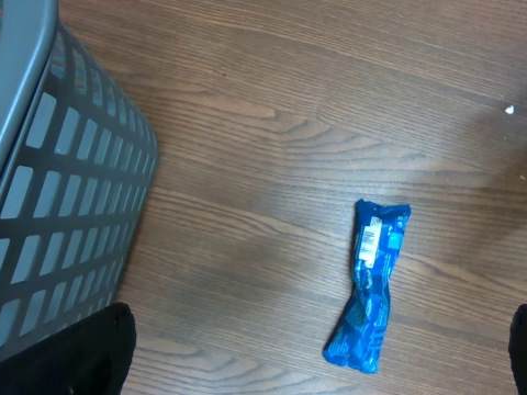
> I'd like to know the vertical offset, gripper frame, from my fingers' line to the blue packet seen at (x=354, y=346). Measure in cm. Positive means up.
-23.8
